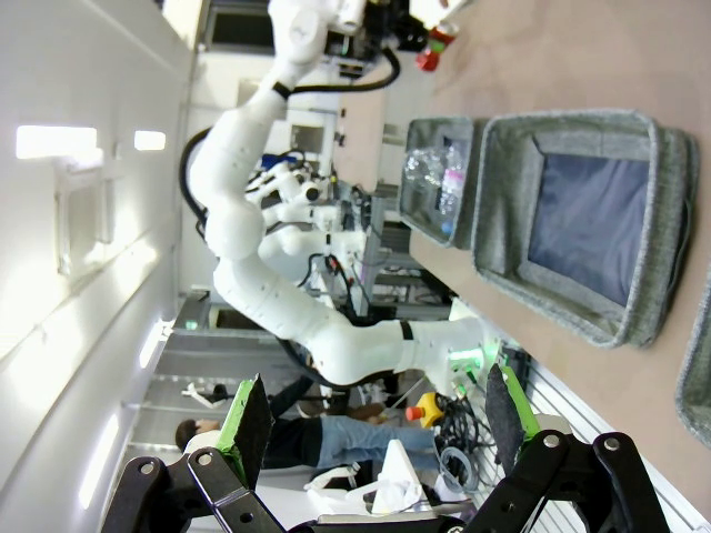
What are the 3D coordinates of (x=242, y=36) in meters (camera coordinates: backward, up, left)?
(-5.585, 3.855, 1.769)

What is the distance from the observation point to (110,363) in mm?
2935

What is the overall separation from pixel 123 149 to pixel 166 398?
243.5 cm

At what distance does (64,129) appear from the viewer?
205.2 centimetres

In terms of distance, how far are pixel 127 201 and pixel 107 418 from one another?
1926 mm

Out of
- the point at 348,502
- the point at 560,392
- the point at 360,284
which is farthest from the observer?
the point at 360,284

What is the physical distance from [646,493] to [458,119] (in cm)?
66.6

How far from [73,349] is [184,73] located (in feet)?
13.360

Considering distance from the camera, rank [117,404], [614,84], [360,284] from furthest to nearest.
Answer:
[117,404], [360,284], [614,84]

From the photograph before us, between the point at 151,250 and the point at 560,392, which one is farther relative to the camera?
the point at 151,250

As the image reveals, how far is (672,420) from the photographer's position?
0.289m

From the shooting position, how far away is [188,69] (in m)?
4.883

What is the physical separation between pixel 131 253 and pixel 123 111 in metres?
1.330

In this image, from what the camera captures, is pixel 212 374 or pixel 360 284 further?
pixel 212 374

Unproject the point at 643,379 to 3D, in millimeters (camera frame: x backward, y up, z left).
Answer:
(-336, -107, -301)

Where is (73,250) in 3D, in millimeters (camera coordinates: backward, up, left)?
(-2348, 178, 1926)

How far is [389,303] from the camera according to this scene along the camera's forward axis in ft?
7.173

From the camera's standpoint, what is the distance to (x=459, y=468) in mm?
926

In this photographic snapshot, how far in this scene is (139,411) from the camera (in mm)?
3437

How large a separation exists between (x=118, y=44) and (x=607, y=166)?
367.3 centimetres

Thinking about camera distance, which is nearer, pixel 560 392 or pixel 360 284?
pixel 560 392

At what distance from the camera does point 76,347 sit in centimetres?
233.3

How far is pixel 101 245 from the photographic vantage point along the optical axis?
2.794m
